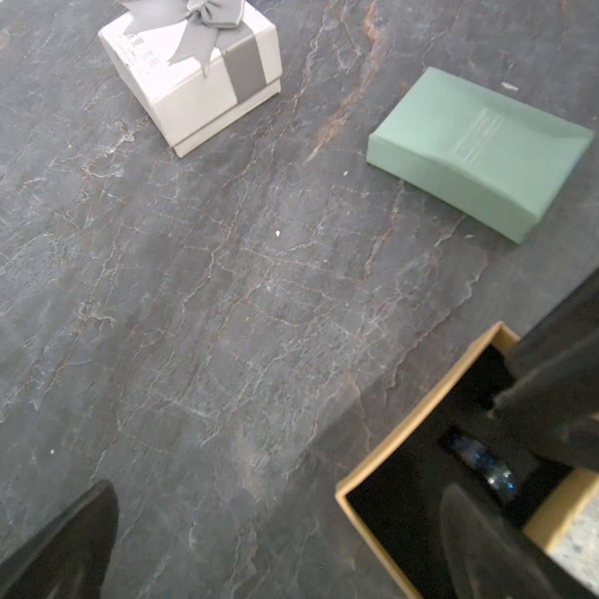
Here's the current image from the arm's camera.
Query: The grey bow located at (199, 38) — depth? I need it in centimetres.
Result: 17.3 centimetres
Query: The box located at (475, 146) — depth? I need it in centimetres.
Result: 15.1 centimetres
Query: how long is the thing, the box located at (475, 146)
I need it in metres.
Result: 0.079 metres
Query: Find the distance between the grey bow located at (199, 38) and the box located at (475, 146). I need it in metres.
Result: 0.145 metres
